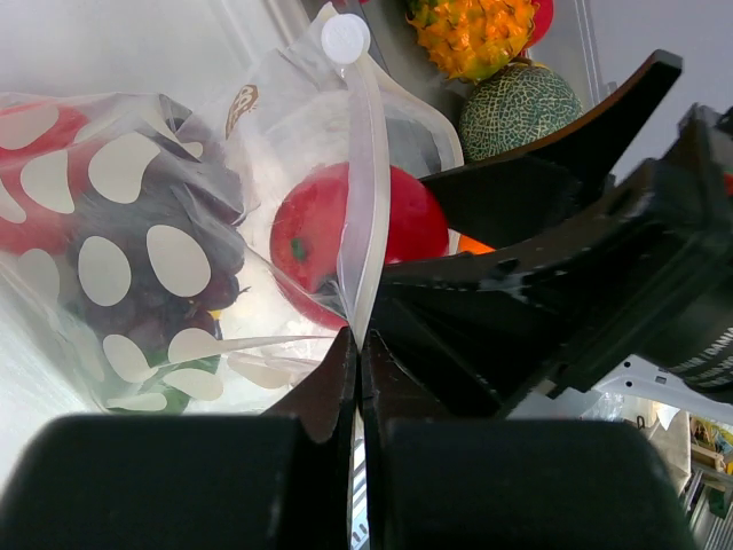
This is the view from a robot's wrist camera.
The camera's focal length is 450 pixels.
The surface at 513,189 appears at a camera distance of twenty centimetres.
Measured from the camera, the surface at 478,218 is twenty-two centimetres away.
The depth of the surface at 628,291 is ten centimetres.
Judging by eye, the surface at 18,123 is twenty-five centimetres from the camera.
Relative to the camera, the surface at 557,430 sits at a depth of three centimetres.
The depth of the surface at 701,276 is nine centimetres.
From the lens, the surface at 647,183 is about ten centimetres away.
